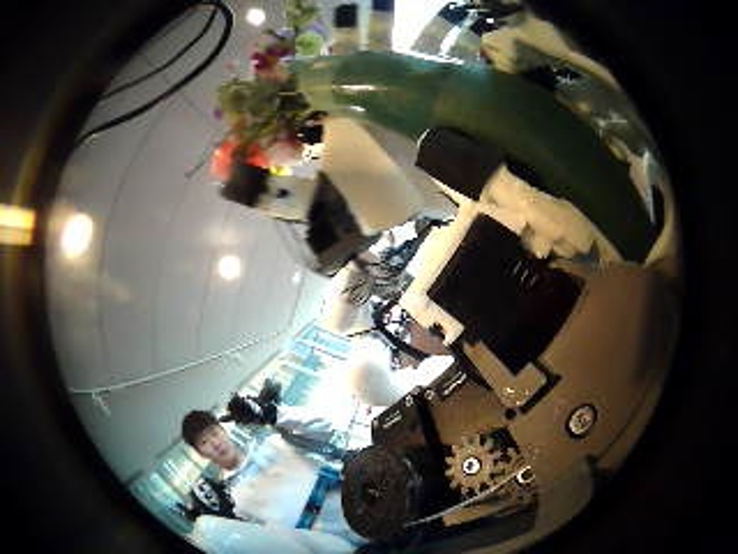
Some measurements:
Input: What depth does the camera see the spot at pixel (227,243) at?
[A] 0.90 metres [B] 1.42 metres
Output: [B] 1.42 metres
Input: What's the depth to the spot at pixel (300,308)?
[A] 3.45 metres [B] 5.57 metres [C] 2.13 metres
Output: [A] 3.45 metres
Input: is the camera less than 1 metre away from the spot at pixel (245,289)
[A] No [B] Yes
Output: [A] No
